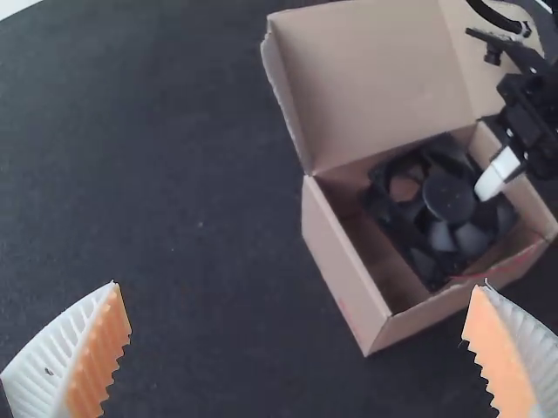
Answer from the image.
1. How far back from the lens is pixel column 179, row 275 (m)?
0.405
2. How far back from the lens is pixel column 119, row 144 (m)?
0.485
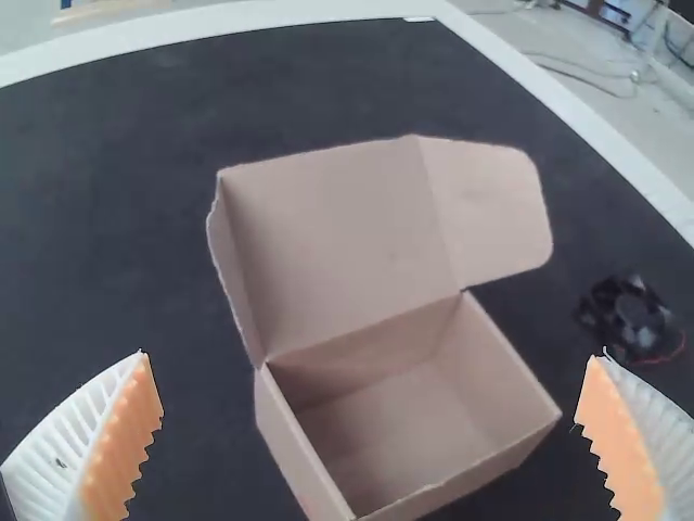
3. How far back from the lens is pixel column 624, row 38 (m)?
3.545
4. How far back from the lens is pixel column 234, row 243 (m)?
0.379
